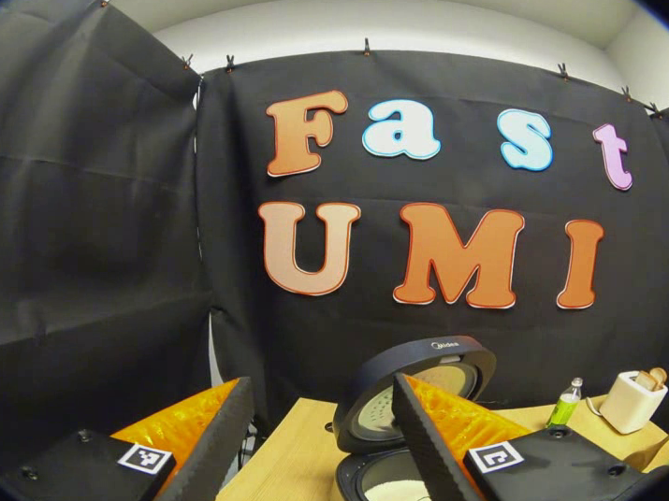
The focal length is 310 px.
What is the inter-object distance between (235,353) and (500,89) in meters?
1.41

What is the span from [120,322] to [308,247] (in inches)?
22.96

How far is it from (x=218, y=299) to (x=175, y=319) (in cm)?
20.4

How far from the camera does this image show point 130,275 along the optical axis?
0.64 metres

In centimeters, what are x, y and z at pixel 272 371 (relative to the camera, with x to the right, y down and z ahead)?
(-22.2, 50.5, 99.7)

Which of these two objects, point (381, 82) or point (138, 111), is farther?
point (381, 82)

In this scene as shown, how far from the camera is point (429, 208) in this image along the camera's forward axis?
793 mm

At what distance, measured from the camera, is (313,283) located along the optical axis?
2.918ft

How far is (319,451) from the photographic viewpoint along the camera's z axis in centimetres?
56.7

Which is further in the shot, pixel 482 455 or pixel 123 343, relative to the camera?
pixel 123 343

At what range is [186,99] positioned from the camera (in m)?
0.86

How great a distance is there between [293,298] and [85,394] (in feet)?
2.26

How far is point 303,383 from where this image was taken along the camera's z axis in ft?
3.10

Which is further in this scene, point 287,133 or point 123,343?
point 287,133

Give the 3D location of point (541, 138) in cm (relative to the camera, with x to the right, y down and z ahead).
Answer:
(65.7, -39.8, 71.3)

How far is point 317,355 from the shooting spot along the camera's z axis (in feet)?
2.99

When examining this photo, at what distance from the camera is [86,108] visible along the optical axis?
448 mm

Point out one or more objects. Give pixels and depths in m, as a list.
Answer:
- dark lid (357, 397): 0.304 m
